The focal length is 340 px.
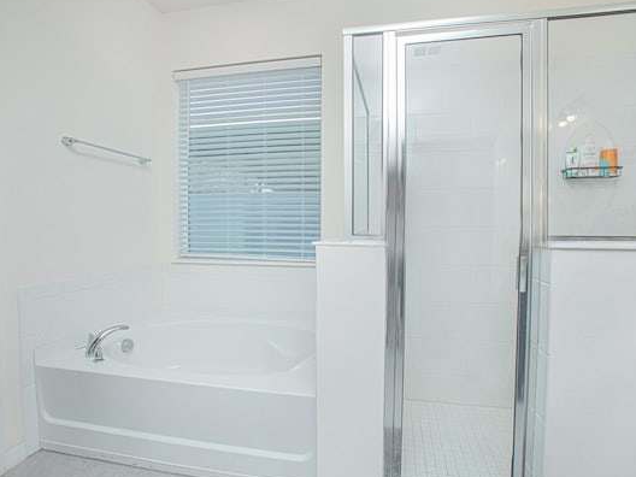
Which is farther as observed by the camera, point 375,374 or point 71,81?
point 71,81

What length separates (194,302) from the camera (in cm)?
251

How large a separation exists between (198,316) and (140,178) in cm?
103

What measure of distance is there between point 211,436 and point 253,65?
224cm

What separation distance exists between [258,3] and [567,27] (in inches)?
73.4

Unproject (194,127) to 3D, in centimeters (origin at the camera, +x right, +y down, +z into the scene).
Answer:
(-92, -83, 256)

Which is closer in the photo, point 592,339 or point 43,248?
point 592,339

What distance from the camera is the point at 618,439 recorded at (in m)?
1.09

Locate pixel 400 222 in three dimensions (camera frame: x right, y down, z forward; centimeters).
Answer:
(32, -6, 131)

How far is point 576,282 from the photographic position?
1.09 metres

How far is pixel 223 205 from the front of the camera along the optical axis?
2516mm

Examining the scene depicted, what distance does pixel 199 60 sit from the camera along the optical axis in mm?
2433

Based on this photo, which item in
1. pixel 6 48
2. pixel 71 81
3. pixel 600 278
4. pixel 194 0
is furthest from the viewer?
pixel 194 0

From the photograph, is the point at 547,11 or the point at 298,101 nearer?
the point at 547,11

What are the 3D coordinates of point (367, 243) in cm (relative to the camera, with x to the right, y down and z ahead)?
(19, 2, 125)

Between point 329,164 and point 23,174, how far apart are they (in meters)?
1.58

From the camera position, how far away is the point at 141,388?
1.54 metres

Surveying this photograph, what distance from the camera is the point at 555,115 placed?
56.7 inches

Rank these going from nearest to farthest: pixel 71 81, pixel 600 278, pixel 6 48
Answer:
pixel 600 278 < pixel 6 48 < pixel 71 81

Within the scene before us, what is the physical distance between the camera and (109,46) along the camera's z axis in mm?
2083

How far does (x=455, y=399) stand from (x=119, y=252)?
6.88ft

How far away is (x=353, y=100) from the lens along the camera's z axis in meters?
1.43

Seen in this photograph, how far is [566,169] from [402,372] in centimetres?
121
